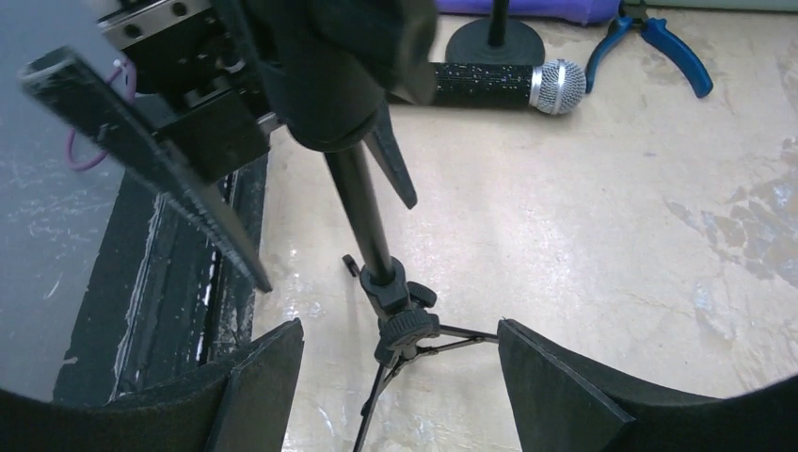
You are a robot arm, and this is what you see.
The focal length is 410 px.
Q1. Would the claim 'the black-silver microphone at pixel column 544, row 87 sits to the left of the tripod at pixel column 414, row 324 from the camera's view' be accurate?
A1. no

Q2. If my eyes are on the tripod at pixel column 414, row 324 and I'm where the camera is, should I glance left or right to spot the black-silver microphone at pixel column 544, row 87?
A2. right

